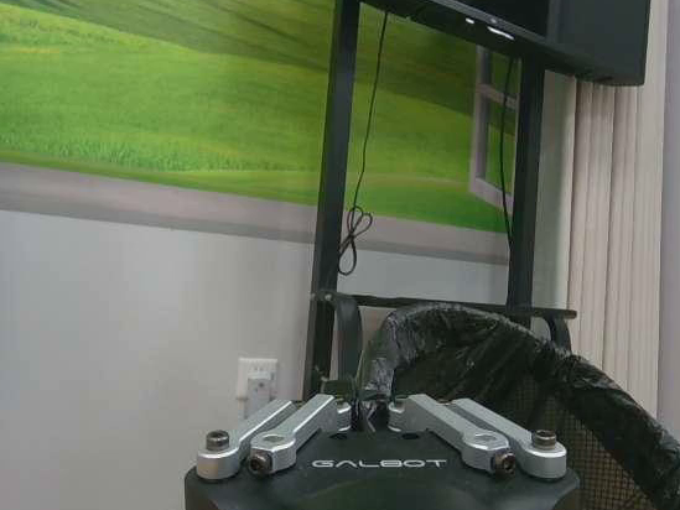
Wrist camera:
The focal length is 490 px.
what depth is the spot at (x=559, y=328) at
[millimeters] about 1053 millimeters
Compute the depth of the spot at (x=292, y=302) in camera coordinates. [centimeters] about 107.0 centimeters
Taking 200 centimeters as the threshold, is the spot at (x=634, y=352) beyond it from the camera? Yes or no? no
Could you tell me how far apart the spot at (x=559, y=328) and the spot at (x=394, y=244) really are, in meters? about 0.412 meters
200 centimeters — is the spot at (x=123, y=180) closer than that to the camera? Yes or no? yes
